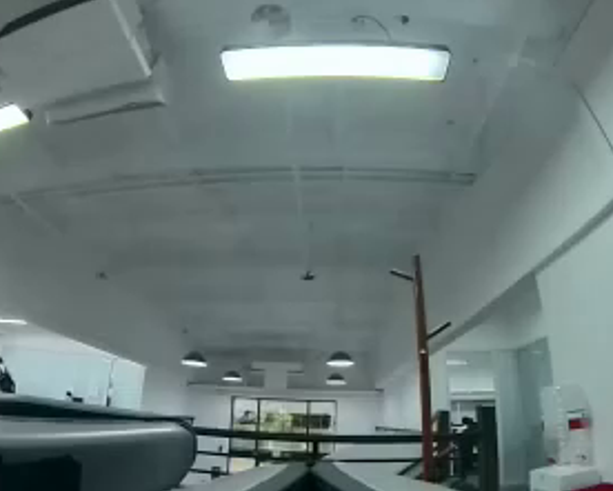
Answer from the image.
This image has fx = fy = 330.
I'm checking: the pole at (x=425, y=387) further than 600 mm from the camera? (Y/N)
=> Y
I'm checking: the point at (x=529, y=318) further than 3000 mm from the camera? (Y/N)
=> Y
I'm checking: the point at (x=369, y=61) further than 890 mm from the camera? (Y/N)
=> Y
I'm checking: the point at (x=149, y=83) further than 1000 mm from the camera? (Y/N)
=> Y
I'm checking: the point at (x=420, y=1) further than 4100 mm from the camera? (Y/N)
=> N
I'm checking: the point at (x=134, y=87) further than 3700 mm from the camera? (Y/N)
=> N
